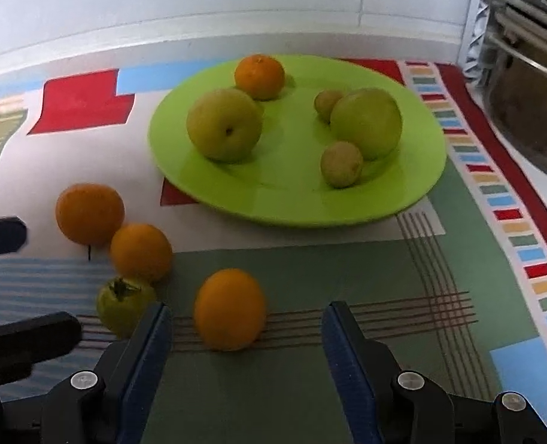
depth of point (240,233)
Tell me briefly.
Answer:
21.2 cm or so.
Which is nearest the camera out of point (93,353) and point (480,420)? Tell me briefly.
Answer:
point (480,420)
Say the depth of point (248,250). Answer in a sentence.
Answer:
It's 20.5 cm away.
Could you check if point (130,262) is closer to the camera than 30 cm? Answer yes or no.
Answer:
yes
